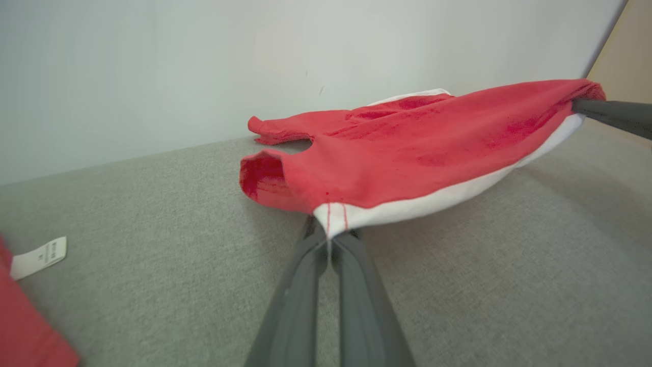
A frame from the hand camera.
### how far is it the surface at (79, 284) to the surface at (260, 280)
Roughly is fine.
4 inches.

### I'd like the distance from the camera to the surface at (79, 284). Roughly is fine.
5 inches.

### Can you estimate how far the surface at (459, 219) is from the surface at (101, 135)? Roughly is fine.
19 inches.

